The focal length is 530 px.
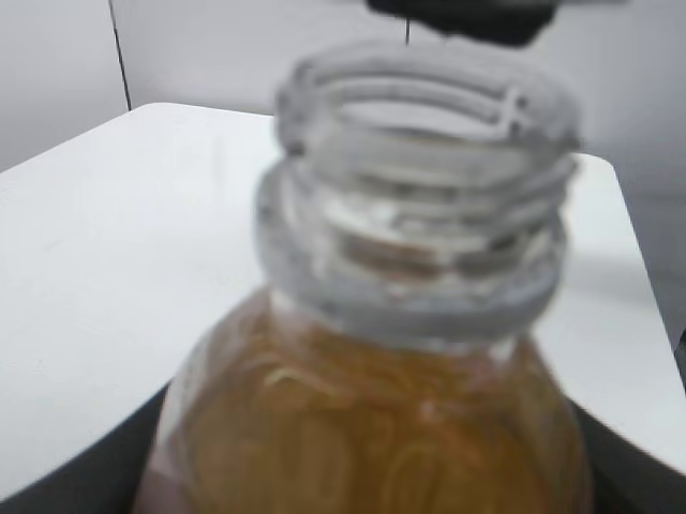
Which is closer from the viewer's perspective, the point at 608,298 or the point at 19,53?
the point at 608,298

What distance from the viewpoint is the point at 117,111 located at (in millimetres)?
740

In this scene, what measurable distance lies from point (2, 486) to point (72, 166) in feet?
1.185

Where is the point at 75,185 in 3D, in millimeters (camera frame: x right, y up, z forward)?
(-240, 48, 476)

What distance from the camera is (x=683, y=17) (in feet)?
1.626

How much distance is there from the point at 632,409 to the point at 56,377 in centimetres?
28.8

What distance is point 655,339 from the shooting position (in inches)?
11.82

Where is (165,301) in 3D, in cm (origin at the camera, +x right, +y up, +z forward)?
(-11.1, -3.9, 33.2)

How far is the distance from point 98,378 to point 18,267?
138 mm

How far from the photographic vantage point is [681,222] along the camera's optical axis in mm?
593

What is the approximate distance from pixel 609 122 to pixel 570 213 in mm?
195

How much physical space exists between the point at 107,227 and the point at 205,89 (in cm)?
35.7

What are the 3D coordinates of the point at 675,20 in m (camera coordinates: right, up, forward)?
(0.313, 0.206, 0.499)

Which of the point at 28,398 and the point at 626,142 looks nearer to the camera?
the point at 28,398

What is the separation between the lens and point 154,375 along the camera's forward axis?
27.6 centimetres

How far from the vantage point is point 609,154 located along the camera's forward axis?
1.904ft

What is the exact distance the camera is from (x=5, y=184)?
0.473m

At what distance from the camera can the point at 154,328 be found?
31.0cm

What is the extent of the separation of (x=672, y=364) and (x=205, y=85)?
0.619 meters

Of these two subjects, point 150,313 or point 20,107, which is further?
point 20,107

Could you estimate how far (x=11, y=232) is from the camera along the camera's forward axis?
1.313 ft
